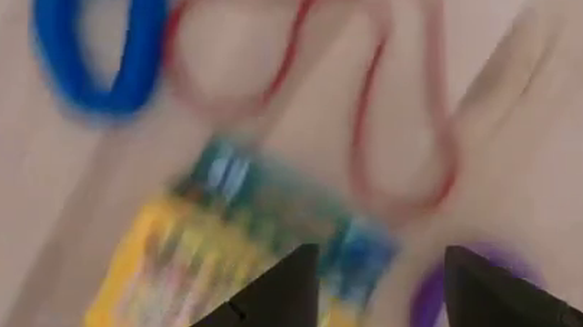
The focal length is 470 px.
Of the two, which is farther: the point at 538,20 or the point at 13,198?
the point at 13,198

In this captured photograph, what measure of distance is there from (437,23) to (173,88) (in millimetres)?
85

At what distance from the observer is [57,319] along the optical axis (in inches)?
6.70

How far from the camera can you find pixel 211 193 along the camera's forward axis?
147 millimetres

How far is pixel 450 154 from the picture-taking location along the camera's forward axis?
0.464 feet

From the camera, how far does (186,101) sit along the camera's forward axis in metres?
0.15

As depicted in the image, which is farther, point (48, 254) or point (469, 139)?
point (48, 254)

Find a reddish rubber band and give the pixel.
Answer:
(386, 79)

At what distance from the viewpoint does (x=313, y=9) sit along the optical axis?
0.475ft

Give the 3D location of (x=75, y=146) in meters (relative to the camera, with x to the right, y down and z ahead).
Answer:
(-0.070, -0.005, 0.163)

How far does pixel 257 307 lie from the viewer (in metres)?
0.07

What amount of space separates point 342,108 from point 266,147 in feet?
0.09

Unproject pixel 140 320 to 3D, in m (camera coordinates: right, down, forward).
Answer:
(-0.042, 0.045, 0.136)

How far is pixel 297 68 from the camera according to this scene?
0.15 meters

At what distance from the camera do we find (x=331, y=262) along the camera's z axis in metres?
0.15

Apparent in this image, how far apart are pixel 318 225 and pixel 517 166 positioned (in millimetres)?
65

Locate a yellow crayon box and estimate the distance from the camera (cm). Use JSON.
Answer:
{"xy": [214, 267], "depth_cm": 13.2}

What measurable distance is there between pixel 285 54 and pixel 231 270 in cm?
6.7

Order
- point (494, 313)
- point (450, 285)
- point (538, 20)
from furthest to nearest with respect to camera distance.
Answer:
point (538, 20), point (450, 285), point (494, 313)
